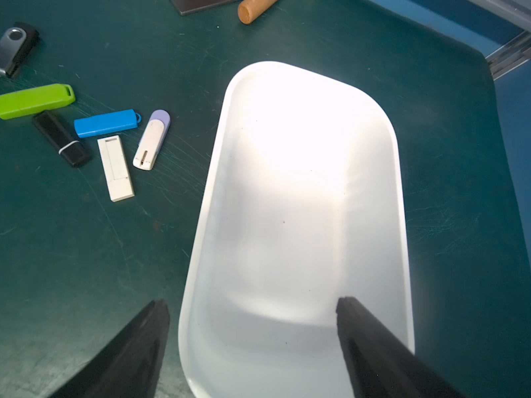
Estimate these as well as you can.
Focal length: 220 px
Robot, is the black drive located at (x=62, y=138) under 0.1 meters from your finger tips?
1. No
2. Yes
1
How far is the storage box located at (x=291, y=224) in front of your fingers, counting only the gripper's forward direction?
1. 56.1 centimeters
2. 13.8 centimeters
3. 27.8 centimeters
2
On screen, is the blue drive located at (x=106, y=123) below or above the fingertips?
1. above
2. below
1
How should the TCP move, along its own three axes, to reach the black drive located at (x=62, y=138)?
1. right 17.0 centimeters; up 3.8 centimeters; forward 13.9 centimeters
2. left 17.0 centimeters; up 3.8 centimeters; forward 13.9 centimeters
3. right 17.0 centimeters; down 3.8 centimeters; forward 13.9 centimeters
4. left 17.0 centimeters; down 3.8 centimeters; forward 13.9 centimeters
2
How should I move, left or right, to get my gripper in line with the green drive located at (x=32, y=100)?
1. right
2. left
2
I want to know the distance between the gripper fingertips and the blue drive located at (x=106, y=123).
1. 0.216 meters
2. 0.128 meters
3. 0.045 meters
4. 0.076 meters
1
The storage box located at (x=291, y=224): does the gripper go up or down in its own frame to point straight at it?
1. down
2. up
1
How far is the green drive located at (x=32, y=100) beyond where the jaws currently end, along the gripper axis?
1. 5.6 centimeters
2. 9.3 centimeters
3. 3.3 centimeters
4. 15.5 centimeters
4
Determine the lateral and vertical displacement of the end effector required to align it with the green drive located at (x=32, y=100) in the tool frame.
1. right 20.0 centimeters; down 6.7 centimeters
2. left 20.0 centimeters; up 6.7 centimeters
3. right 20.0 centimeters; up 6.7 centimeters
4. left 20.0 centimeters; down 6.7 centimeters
2
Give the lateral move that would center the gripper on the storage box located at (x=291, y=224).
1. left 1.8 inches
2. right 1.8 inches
2
